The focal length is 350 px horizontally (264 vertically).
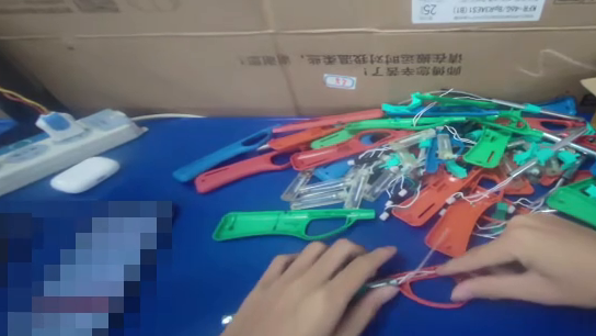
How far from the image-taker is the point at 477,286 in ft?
0.86

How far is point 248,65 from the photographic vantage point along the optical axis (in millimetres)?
472

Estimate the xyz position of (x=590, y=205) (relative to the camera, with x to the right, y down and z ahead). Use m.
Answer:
(0.279, 0.053, 0.297)

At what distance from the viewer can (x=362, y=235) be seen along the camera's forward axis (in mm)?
360

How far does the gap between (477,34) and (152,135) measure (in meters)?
0.48

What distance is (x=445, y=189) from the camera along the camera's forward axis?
35.4 cm

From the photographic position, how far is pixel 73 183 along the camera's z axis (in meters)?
0.50

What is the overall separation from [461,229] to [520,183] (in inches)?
4.26

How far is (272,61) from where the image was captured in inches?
18.02

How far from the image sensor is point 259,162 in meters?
0.46

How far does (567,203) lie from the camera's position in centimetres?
30.4

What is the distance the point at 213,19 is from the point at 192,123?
22.0cm

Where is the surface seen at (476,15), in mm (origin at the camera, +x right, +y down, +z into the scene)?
(191, -220, 322)

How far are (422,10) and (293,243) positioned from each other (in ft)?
1.13

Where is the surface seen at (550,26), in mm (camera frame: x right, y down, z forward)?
(279, -206, 310)

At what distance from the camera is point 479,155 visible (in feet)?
1.17
